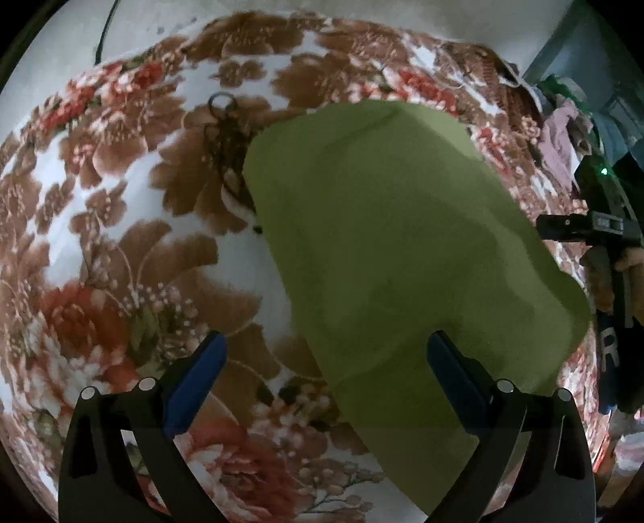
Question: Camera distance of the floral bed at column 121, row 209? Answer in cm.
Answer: about 18.5 cm

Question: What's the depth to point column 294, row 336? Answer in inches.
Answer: about 7.3 in

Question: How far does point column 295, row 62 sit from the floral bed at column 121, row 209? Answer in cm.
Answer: about 33.7 cm

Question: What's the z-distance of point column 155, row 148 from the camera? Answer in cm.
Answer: about 22.0 cm

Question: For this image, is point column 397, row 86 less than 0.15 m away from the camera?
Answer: no

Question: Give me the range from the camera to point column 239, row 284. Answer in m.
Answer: about 0.191 m

